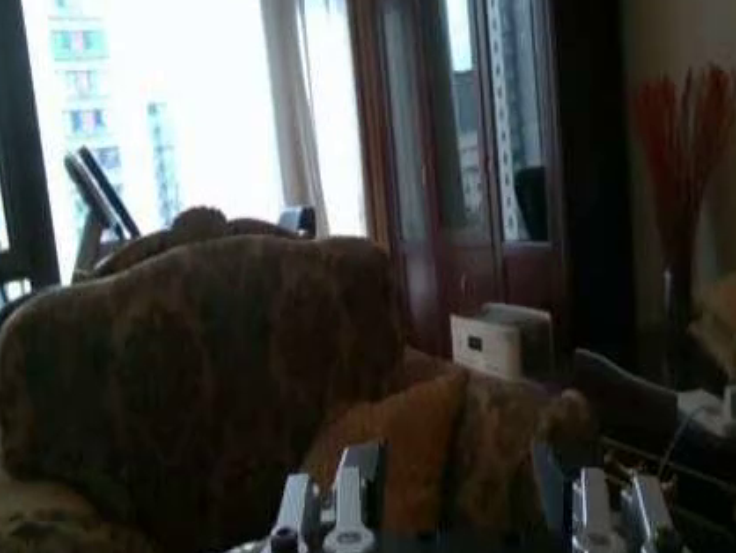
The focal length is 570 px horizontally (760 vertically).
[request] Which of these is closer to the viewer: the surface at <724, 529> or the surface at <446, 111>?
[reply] That's the surface at <724, 529>.
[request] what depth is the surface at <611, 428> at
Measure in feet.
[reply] 5.3 ft or so.
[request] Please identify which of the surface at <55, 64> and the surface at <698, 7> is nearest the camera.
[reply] That would be the surface at <698, 7>.
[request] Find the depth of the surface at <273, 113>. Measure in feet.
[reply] 11.5 ft, roughly.
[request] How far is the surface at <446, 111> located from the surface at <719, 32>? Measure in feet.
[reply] Around 4.4 ft.
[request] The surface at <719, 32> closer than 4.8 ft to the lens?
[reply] no
